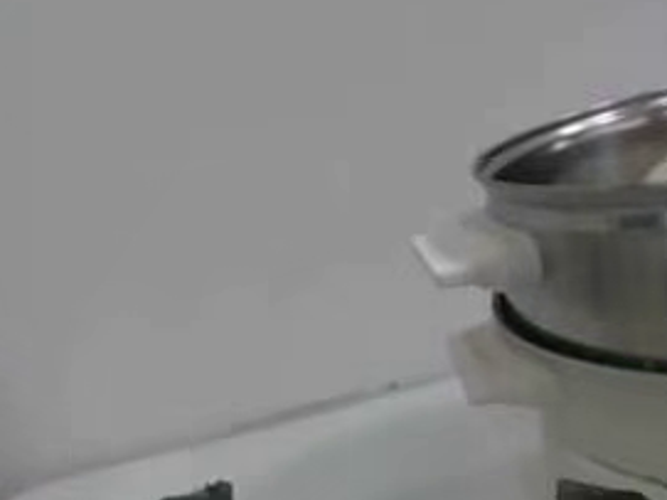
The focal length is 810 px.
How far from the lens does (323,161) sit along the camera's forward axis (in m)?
0.671

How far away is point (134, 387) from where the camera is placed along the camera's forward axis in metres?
0.699

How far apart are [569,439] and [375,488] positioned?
232mm

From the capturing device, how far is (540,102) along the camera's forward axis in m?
0.674

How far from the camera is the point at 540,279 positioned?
333mm

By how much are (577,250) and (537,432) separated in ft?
0.990

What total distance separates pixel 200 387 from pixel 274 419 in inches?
2.79

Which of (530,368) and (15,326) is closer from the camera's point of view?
(530,368)

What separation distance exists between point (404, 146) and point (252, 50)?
144 mm

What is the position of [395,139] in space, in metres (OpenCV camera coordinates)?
(0.051, -0.090, 0.671)

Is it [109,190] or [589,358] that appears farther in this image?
[109,190]

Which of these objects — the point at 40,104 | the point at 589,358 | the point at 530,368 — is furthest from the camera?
the point at 40,104

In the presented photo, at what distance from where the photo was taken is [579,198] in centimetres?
29.9

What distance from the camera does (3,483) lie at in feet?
2.330

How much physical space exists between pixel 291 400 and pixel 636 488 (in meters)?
0.422

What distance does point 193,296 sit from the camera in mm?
686

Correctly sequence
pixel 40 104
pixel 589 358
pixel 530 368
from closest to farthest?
pixel 589 358, pixel 530 368, pixel 40 104

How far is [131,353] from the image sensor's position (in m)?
0.693

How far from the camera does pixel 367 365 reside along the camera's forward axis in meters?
0.710

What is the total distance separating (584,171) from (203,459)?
39.3 centimetres

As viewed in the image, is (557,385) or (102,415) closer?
(557,385)

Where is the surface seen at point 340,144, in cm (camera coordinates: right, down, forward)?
(0.6, -8.5, 66.9)

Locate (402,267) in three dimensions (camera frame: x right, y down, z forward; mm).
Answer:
(59, 16, 695)
